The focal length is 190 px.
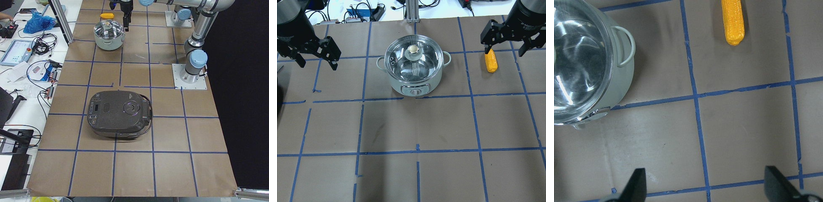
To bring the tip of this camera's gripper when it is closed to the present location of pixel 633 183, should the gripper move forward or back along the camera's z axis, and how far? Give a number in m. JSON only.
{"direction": "back", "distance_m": 0.038}

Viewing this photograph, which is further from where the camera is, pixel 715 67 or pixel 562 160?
pixel 562 160

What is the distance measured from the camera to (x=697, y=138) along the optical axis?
19.12 inches

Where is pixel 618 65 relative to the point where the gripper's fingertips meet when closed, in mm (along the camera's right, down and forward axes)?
(-129, -116, 156)

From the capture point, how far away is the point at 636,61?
47.3 centimetres

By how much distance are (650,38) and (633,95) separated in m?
0.147

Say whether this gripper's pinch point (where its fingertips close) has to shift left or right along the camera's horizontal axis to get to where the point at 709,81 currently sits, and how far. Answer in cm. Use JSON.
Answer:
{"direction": "right", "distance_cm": 3.5}

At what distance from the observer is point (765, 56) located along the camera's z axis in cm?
46.2

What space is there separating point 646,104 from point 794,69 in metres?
0.368

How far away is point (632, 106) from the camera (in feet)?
1.586

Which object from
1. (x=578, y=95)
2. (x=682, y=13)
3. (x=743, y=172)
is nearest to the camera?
(x=578, y=95)

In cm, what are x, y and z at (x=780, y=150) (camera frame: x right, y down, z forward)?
(22.2, 12.7, 48.2)

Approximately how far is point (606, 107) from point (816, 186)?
1.746 ft

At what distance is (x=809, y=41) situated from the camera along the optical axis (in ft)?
1.493

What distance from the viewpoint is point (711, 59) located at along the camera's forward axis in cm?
46.7

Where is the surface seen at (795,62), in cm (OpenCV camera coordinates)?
(24.9, -8.8, 46.1)

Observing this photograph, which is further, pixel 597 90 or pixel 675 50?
pixel 675 50

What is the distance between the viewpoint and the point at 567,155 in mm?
502

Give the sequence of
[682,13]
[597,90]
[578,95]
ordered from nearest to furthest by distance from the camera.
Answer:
[597,90]
[578,95]
[682,13]

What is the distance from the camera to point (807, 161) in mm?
482

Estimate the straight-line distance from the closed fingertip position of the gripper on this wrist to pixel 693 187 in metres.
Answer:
0.377

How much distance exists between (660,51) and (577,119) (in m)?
0.237

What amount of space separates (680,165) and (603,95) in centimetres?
27.3

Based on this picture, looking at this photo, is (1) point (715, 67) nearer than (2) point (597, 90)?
No

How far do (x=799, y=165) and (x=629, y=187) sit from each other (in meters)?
0.493

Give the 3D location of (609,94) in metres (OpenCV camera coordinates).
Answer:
(-0.140, -0.008, 0.333)

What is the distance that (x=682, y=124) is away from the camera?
0.484 meters
